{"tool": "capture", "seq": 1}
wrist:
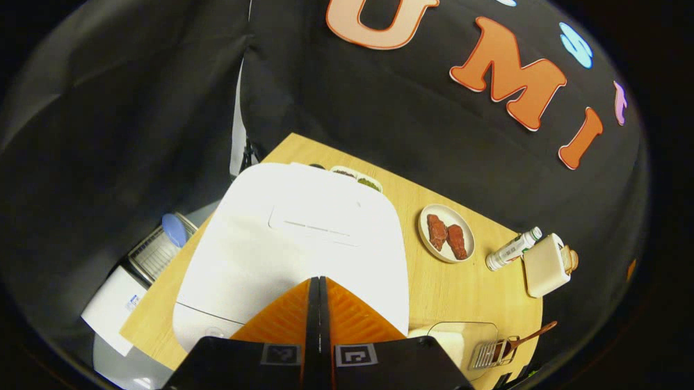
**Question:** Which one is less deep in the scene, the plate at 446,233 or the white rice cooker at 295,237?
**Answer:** the white rice cooker

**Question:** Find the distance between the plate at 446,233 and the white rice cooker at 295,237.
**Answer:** 18.7 in

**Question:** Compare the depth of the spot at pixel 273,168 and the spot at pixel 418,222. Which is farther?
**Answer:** the spot at pixel 418,222

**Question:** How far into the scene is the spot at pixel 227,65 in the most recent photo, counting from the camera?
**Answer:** 24.2 in

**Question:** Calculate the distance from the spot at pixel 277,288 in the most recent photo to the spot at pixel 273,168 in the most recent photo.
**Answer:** 7.0 in

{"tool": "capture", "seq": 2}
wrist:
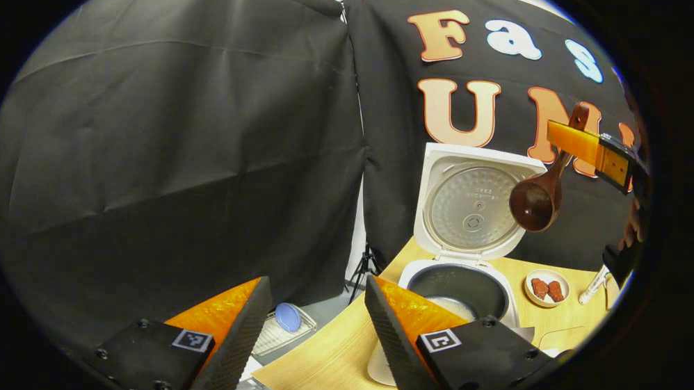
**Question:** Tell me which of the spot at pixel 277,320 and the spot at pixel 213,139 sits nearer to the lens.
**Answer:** the spot at pixel 213,139

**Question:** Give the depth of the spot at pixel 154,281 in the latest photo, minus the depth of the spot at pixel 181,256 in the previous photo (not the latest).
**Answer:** 2.1 in

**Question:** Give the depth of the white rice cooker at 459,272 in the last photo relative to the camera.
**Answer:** 15.8 in

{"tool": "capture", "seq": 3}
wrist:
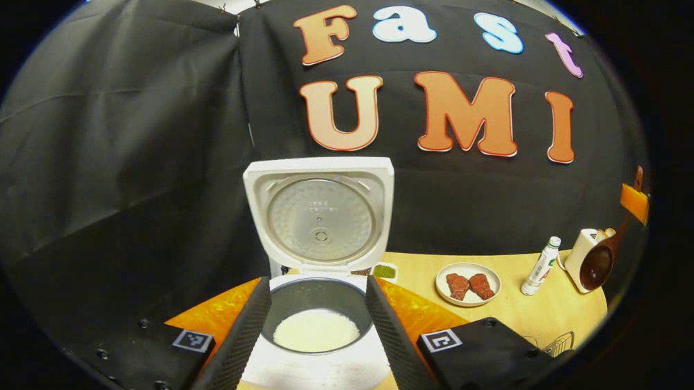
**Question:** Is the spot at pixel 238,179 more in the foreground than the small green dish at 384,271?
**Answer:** no

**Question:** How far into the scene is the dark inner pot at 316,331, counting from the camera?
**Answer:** 14.3 in

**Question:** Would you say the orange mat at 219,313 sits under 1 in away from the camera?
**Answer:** no

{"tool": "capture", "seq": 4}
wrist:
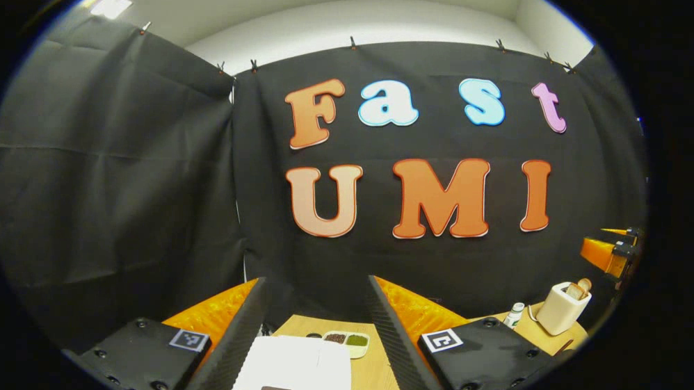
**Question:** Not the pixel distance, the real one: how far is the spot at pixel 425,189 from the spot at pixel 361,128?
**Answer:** 14.1 in

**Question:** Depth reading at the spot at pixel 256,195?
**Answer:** 40.0 in

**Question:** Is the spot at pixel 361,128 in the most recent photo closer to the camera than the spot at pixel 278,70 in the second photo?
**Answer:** no

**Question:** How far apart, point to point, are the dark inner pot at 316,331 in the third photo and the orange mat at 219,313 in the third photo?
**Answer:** 14.5 in

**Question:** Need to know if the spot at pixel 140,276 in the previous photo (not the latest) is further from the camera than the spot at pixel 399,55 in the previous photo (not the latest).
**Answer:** no

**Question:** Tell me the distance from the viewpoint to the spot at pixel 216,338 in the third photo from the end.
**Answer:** 2.5 in

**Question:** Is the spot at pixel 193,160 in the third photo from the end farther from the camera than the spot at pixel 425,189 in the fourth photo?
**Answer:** no

